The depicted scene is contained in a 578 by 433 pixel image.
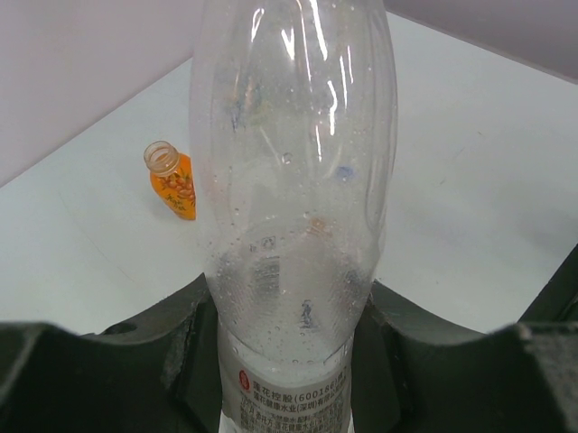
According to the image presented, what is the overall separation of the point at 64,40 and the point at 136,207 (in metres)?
0.29

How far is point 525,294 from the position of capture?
1.271 ft

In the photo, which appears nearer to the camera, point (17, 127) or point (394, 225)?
point (394, 225)

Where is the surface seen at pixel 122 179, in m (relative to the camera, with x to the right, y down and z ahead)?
(-0.275, -0.065, 0.569)

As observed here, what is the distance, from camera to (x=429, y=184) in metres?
0.47

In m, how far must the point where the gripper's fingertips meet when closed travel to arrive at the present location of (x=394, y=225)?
0.33

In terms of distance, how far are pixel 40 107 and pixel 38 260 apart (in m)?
0.26

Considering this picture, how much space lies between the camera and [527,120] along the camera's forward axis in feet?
1.65

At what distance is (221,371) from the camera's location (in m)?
0.11

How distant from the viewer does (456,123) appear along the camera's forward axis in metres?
0.52

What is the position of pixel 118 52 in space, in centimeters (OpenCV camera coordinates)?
(-30.4, -29.3, 61.4)

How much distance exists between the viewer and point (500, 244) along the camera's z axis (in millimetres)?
419

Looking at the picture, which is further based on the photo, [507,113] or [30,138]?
[30,138]

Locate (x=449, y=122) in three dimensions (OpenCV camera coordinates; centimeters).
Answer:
(23.4, -14.5, 52.3)

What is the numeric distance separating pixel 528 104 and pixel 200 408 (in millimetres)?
612

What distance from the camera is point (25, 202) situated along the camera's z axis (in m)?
0.58

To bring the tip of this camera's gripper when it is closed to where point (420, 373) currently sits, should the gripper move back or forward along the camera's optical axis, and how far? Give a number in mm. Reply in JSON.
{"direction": "back", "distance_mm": 94}

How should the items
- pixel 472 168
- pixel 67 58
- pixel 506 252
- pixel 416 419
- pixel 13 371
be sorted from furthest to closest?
pixel 67 58, pixel 472 168, pixel 506 252, pixel 416 419, pixel 13 371

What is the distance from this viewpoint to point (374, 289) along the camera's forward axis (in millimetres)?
105

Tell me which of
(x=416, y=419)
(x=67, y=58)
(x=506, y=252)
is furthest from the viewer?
(x=67, y=58)

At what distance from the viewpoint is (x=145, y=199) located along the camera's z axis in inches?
21.22

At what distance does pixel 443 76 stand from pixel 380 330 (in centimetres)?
60.4

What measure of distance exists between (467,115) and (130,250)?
0.53m

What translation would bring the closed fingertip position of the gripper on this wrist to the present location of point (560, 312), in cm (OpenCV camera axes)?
(28.8, 8.2, 22.3)

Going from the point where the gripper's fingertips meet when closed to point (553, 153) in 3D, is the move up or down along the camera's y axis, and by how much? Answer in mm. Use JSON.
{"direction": "up", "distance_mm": 106}

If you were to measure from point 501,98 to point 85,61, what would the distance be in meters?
0.67

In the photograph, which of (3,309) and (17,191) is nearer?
(3,309)
